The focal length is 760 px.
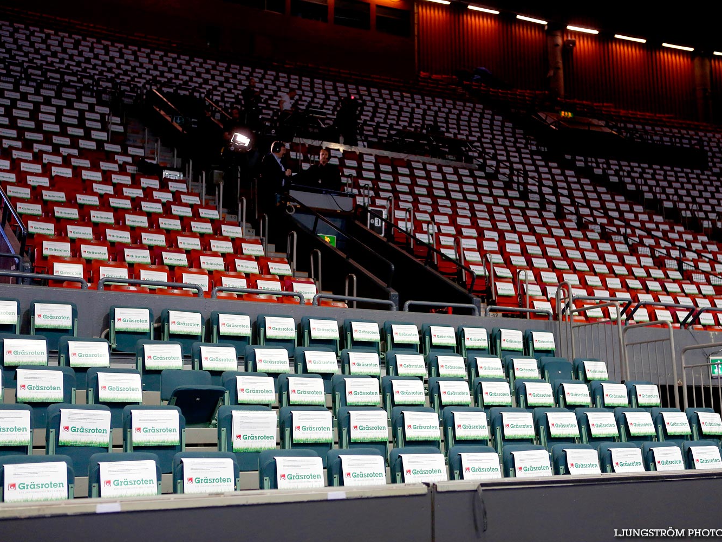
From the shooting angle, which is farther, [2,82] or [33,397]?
[2,82]

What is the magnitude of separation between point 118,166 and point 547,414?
765 centimetres

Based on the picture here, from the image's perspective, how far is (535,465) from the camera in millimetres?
4898

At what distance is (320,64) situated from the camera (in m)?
21.5

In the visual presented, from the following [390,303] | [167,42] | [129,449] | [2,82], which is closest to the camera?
[129,449]

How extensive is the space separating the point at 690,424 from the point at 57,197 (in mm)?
7313

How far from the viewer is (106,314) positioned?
652 centimetres

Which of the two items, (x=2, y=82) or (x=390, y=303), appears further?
(x=2, y=82)

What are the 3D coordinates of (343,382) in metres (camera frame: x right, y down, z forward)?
(-0.13, 0.84, 5.76)

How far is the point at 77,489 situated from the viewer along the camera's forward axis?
173 inches

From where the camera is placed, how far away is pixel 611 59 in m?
25.5

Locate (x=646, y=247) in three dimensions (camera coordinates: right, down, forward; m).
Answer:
(5.02, -0.40, 13.32)

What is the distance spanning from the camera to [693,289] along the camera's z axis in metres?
11.3

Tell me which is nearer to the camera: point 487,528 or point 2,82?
point 487,528

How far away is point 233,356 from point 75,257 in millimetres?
2788

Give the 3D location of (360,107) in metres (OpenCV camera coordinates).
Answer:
(-0.01, -3.91, 18.19)

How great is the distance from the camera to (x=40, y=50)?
16201 mm

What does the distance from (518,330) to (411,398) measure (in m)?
2.17

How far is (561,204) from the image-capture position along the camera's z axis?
48.5ft

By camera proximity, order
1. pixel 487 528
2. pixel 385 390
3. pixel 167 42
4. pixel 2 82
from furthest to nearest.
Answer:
1. pixel 167 42
2. pixel 2 82
3. pixel 385 390
4. pixel 487 528

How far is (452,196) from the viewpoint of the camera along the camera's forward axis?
1409 centimetres

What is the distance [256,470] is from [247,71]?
52.0 feet

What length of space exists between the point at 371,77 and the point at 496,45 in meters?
5.25
